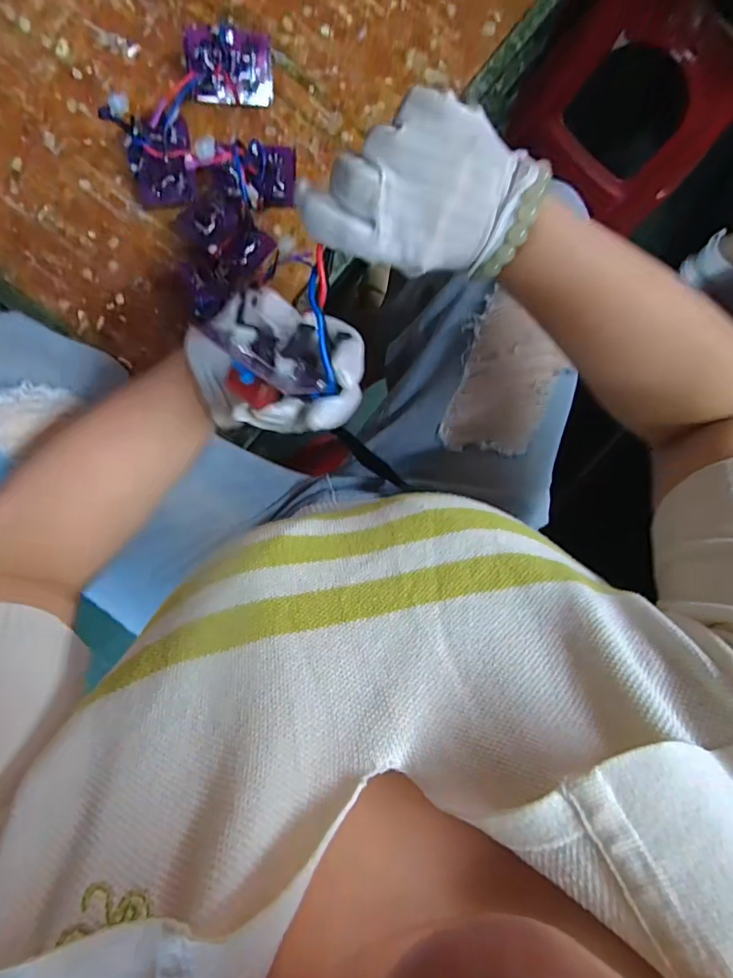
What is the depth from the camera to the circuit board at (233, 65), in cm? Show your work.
Opposite edges: (185, 65), (272, 65)
Real size across the line of sight ≈ 10.1 cm
Size in pixels = 272 - 185 = 87 px
Focal length ≈ 500 px
Distance = focal length * real size / size in pixels = 500 * 10.1 / 87 = 58.0 cm
